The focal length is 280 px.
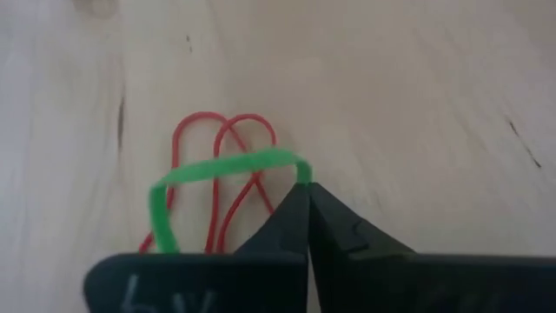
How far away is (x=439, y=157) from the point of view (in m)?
0.112

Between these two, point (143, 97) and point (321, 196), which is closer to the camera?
point (321, 196)

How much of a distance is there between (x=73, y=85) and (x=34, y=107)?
0.020 metres

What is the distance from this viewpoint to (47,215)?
11.5 cm

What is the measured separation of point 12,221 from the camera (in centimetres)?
11.5

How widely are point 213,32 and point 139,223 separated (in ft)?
0.314

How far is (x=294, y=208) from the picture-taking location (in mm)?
84

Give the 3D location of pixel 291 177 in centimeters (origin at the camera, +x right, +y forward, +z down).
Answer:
(0.6, 11.3, 0.9)

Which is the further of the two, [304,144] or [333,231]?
[304,144]

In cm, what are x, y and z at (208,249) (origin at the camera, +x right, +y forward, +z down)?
(-2.6, 10.5, 3.5)

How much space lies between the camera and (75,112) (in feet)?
0.430

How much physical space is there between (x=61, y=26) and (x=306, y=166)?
0.151 m

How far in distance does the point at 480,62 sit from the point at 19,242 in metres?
0.209

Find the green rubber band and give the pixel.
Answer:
[217, 169]

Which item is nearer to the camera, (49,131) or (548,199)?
(548,199)

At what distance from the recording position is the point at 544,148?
110mm

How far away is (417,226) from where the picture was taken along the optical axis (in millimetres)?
104

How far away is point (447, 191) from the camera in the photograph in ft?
0.352
